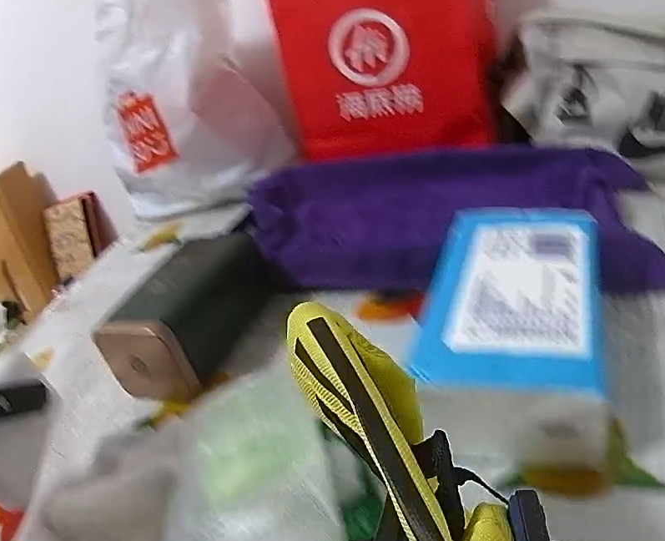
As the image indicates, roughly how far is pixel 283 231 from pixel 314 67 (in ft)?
0.687

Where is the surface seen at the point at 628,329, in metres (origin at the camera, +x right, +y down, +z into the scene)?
(0.183, 0.032, 0.280)

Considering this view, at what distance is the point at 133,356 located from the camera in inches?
13.05

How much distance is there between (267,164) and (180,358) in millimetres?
364

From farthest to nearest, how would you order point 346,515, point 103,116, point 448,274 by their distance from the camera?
point 103,116 > point 448,274 > point 346,515

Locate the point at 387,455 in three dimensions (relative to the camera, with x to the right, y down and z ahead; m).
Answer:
(0.010, 0.037, 0.098)

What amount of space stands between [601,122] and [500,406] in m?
0.373

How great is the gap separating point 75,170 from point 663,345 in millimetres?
1053

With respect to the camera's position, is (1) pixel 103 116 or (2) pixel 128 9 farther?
(1) pixel 103 116

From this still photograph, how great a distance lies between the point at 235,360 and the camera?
36.4 cm

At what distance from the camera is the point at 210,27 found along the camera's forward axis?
21.61 inches

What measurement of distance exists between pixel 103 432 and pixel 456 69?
463 mm

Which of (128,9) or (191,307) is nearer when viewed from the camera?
(191,307)

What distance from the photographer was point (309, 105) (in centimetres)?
60.0

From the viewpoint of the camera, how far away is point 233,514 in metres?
0.192

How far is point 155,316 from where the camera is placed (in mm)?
321

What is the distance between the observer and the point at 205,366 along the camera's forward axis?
34.0 centimetres

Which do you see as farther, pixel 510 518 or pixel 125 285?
pixel 125 285

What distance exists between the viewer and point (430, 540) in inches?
3.32

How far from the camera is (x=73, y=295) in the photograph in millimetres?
582

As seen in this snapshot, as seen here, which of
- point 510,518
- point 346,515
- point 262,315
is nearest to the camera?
point 510,518

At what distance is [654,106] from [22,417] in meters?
0.564

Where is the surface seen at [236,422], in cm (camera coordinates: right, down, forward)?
(-4.6, 6.7, 22.8)
